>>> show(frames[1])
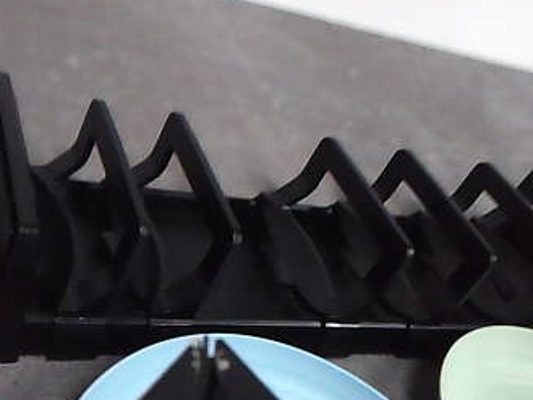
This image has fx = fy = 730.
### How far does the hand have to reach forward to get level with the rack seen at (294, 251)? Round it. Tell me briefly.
12 inches in the pointing direction.

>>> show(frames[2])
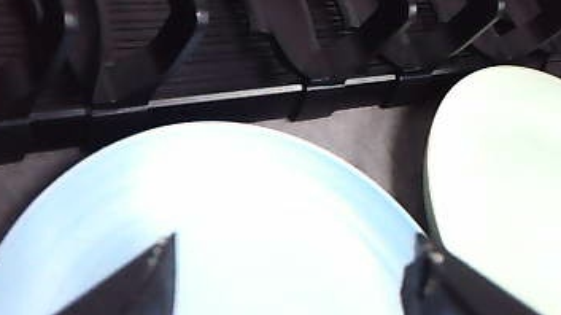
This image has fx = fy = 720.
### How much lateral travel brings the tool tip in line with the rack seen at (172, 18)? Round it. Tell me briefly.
Just about 2 inches left.

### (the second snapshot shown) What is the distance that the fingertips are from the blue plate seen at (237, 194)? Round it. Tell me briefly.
That's about 7 inches.

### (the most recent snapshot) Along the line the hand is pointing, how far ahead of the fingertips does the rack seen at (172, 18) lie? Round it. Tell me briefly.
Close to 6 inches.

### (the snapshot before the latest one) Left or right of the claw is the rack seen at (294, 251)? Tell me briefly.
Hmm, right.

